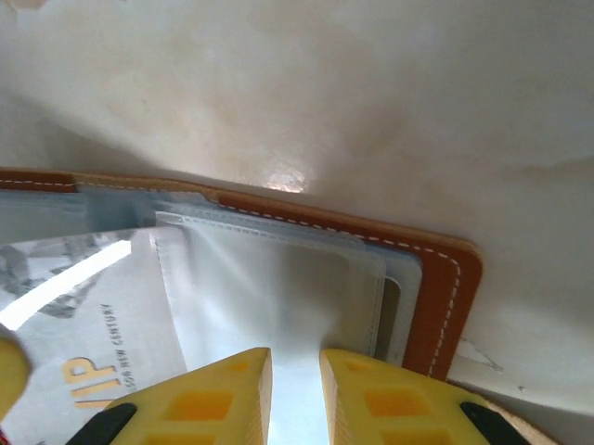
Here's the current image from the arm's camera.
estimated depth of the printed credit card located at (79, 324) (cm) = 9
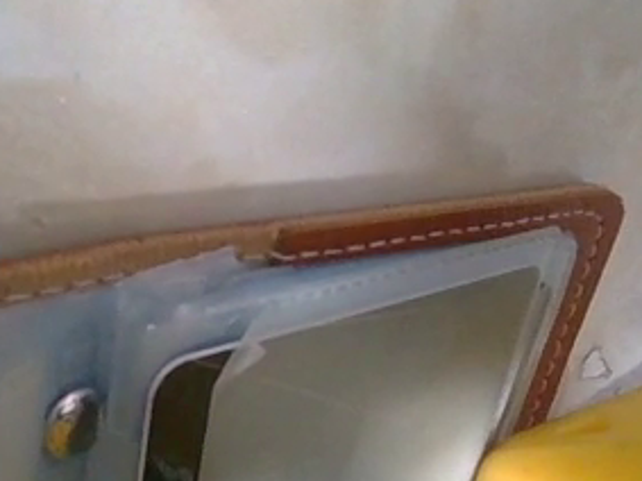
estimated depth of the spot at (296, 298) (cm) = 8
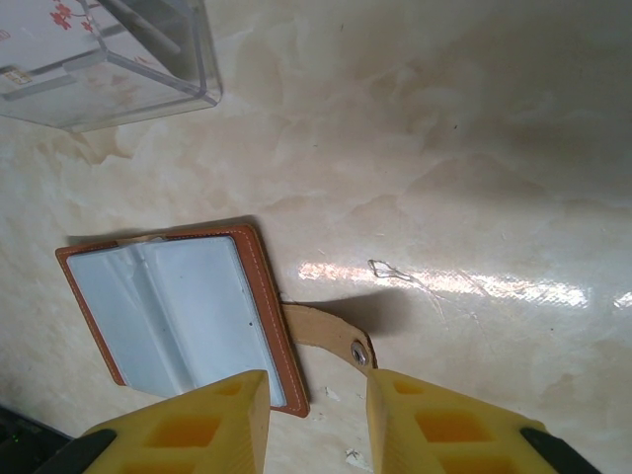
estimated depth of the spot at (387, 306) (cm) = 16
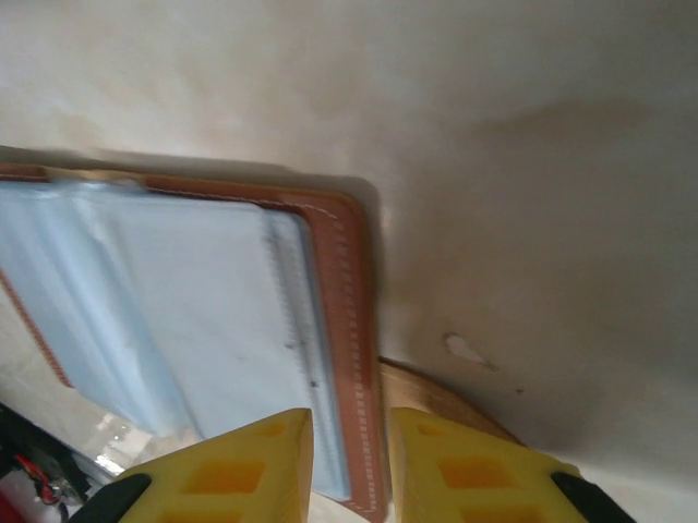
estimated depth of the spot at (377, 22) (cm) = 6
